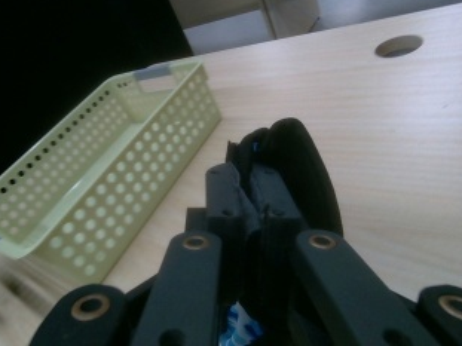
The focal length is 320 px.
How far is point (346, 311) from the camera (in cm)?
5.2
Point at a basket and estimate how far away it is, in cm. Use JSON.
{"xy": [80, 216], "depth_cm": 29.0}
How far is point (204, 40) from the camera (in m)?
1.416
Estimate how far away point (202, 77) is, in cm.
39.5
